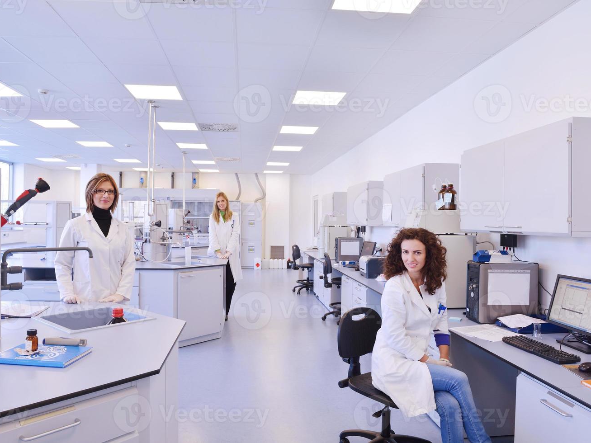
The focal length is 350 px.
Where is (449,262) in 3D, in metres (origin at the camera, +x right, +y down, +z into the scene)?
(1.17, 0.31, 2.74)

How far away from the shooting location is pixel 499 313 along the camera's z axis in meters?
2.31

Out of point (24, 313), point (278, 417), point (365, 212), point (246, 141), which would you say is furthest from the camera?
point (246, 141)

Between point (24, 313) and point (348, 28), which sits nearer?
point (24, 313)

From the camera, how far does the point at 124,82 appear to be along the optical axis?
148 inches

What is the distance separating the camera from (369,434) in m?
2.07

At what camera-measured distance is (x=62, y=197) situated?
10136 mm

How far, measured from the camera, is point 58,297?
325 cm

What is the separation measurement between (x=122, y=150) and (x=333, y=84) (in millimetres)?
5388

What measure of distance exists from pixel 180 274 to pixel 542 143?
10.5ft

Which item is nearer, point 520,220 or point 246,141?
point 520,220

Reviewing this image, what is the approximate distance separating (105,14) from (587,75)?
10.6ft

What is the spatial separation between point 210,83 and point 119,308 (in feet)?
9.17

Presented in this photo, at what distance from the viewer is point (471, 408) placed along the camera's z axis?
68.3 inches

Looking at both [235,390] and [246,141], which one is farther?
[246,141]

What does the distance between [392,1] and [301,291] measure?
5436 millimetres

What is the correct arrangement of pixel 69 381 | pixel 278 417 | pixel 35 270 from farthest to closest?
pixel 35 270, pixel 278 417, pixel 69 381

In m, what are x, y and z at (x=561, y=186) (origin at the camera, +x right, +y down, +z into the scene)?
(1.36, -0.18, 1.86)

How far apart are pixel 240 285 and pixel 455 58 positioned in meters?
5.65

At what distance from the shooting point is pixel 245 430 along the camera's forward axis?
229cm

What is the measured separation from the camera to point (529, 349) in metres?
1.79

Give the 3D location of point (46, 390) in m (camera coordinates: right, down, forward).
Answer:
(-0.75, 0.51, 1.04)

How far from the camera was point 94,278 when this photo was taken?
2.22 metres
